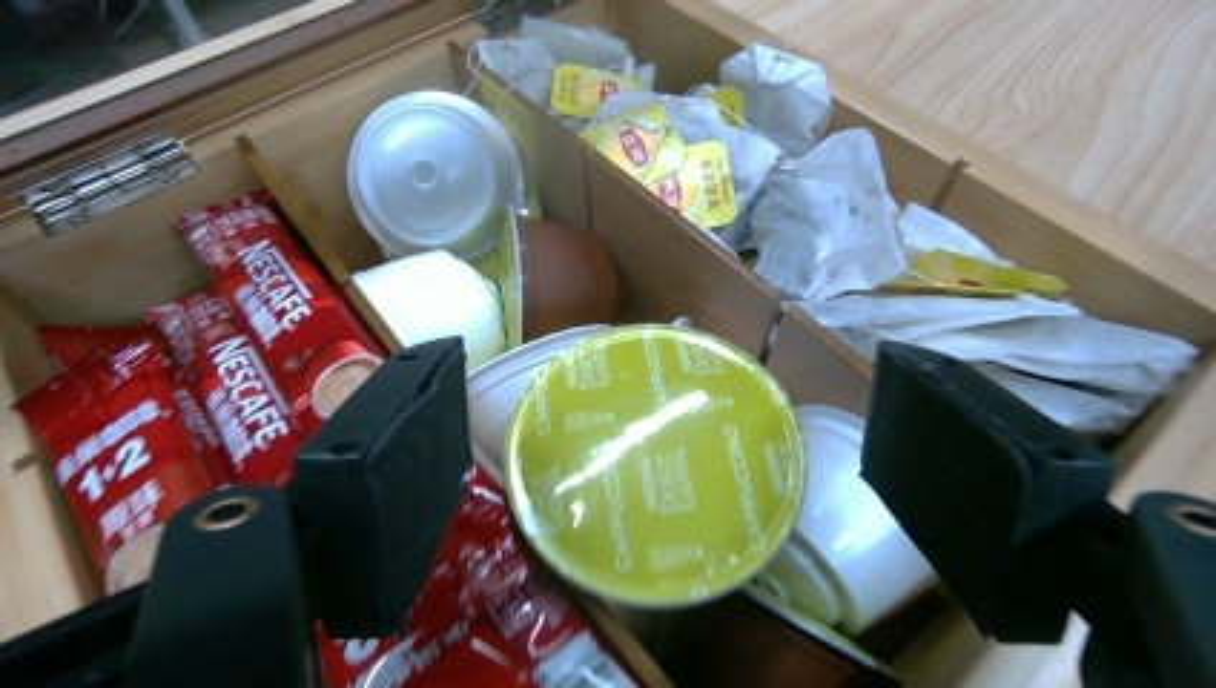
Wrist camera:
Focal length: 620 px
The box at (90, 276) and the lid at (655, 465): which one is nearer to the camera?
Closer: the lid
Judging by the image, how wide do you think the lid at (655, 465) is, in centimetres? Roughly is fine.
I'd say 5 cm.
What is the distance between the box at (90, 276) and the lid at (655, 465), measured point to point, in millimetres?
approx 166 mm
